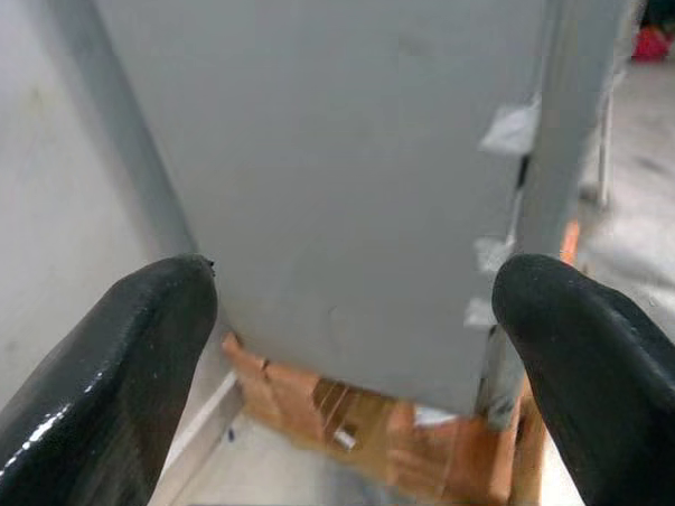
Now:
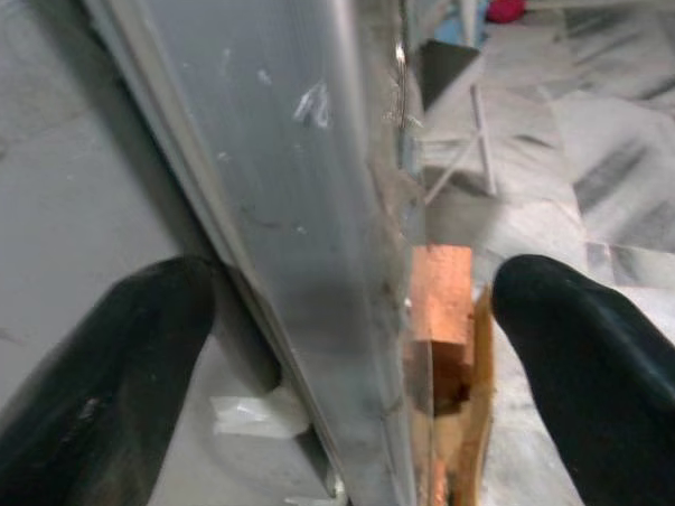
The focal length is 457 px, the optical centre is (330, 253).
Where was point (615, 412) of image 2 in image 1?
on the gripper
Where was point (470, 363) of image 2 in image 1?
hidden
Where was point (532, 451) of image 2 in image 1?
hidden
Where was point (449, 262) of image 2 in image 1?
hidden
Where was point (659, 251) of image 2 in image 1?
out of view
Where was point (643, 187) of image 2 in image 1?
out of view
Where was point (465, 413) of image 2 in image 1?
hidden
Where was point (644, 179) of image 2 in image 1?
out of view
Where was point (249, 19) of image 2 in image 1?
out of view
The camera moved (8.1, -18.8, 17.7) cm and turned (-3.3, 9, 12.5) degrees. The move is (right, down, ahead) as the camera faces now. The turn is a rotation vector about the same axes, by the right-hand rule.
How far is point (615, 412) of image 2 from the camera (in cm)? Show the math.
Same point in image 1: it moves with the camera, so can't triangulate
Depth by eye ~ 6.5 cm
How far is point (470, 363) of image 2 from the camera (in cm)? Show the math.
Same point in image 1: hidden, so can't triangulate
Depth by eye ~ 76.8 cm
